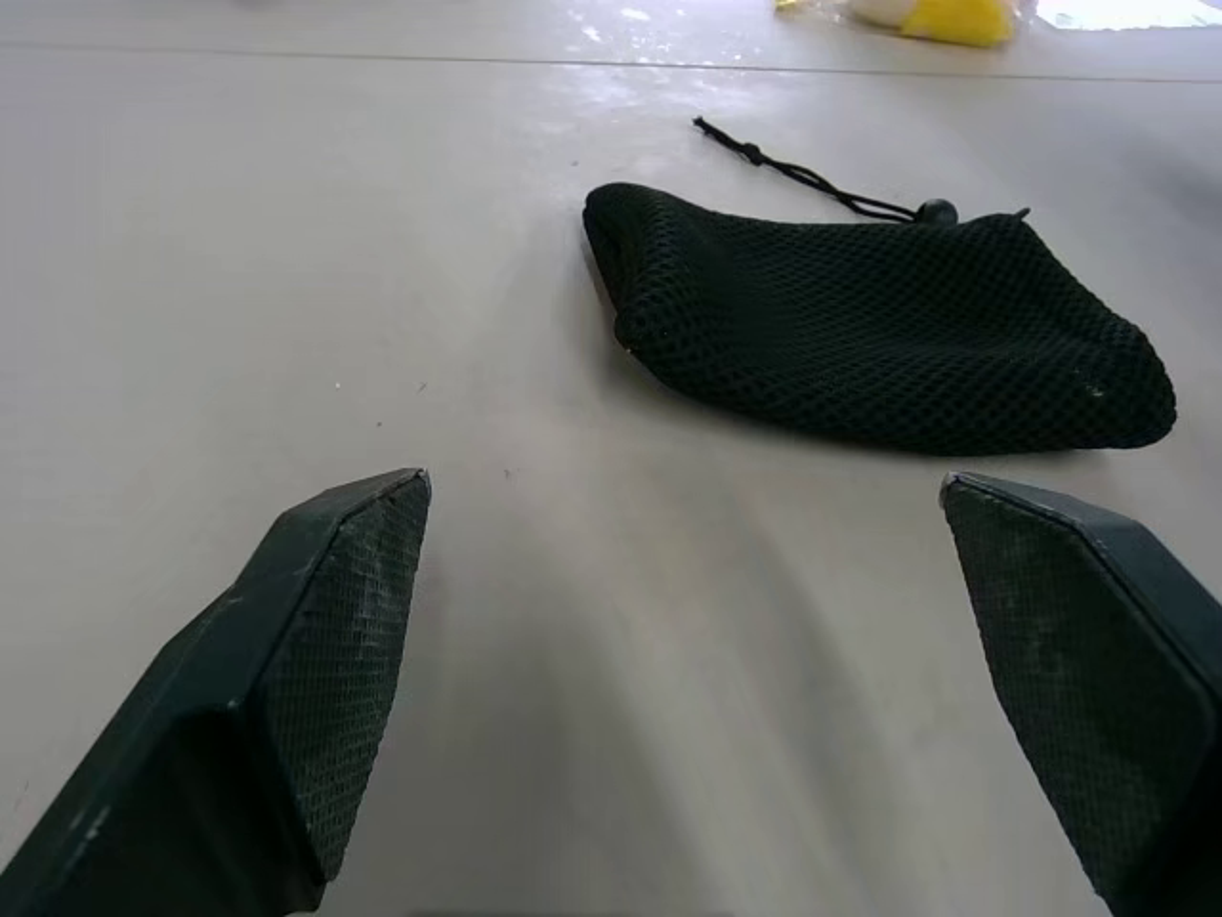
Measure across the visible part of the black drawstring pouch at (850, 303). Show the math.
Physical span: about 15.0 cm
Opposite edges: (585, 227), (1173, 397)
Apparent span = sqrt((1173 - 585)^2 + (397 - 227)^2) = 612 px
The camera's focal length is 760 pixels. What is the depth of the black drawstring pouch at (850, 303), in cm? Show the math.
Distance = focal length * physical span / apparent span = 760 * 15.0 / 612 = 18.6 cm
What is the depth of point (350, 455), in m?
0.15
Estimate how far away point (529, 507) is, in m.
0.14
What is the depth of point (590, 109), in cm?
26.8
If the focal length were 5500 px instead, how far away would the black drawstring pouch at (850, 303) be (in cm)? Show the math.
Distance = focal length * physical span / apparent span = 5500 * 15.0 / 612 = 134.8 cm
